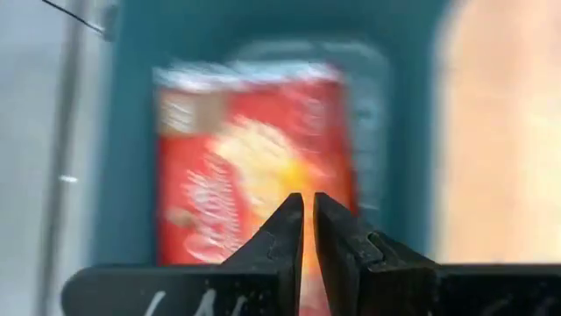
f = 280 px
### Does the point at <452, 68> sit beyond the 17 centimeters mark from the camera? Yes or no?
Yes

### What depth would a depth sensor at the camera report for the point at <449, 67>? Answer in cm. Just the number.
23.2

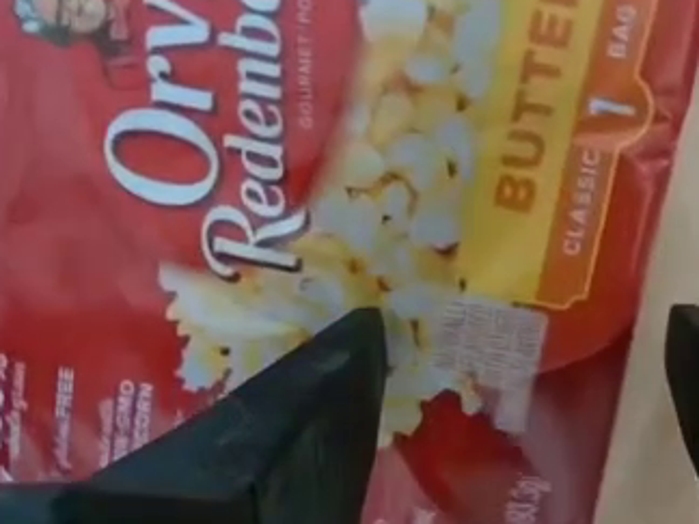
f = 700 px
### Does the point at <175, 182> sit beyond the 20 centimeters mark from the camera? Yes or no?
No

### What depth would a depth sensor at the camera report for the point at <654, 380>? Answer in cm. Just the number.
12.7

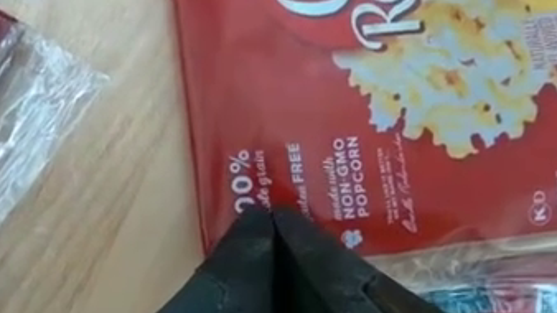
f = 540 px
### Does the point at <343, 86> sit beyond the 30 centimeters mark from the camera? Yes or no?
No

### What depth would a depth sensor at the camera report for the point at <175, 188>? Answer in cm. Just the number.
12.5

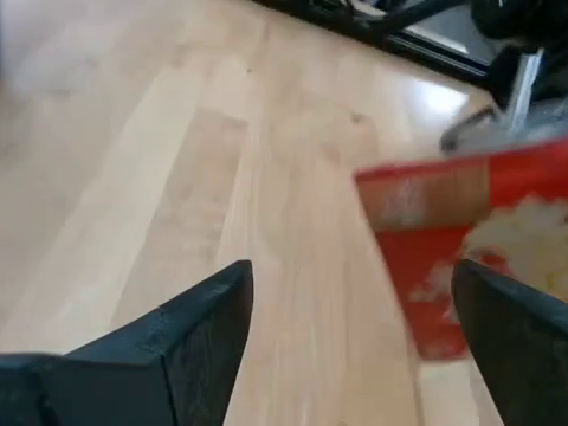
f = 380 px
### Does the point at <89, 264> sit beyond the 14 centimeters mark from the camera? Yes or no?
Yes

### What depth would a depth sensor at the camera report for the point at <244, 78>? Answer in cm. Just the number.
42.6

